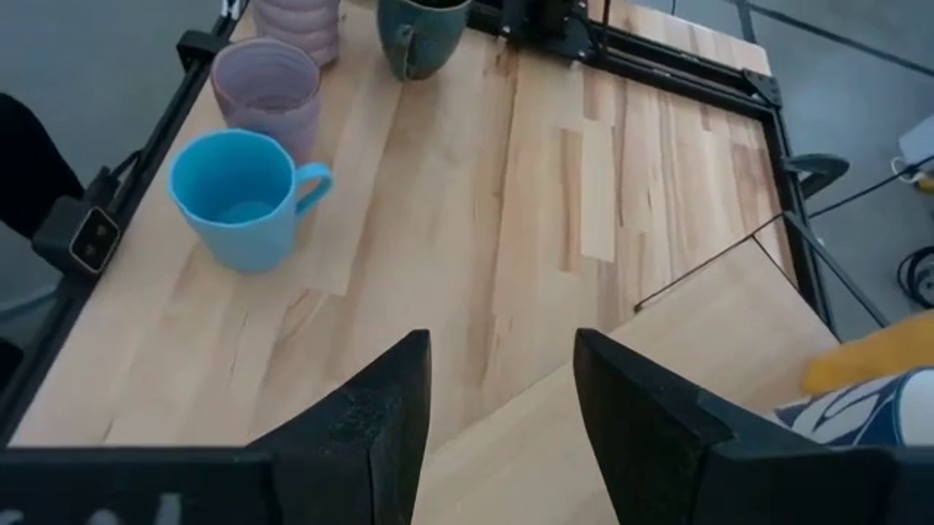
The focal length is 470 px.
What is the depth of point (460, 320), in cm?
44.9
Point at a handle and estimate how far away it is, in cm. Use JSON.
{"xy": [313, 172], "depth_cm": 38.3}
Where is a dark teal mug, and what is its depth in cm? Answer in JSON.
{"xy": [423, 24], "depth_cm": 46.8}
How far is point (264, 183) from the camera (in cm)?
40.8
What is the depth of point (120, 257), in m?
0.395
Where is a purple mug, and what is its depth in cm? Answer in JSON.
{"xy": [264, 72], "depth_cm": 41.9}
